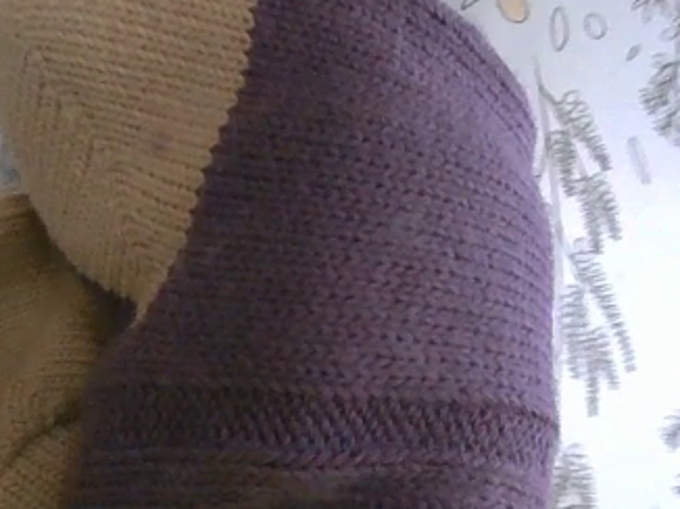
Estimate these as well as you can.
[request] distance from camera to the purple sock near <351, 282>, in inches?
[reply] 3.1 inches
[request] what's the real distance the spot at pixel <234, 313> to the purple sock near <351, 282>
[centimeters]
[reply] 1.2 centimeters
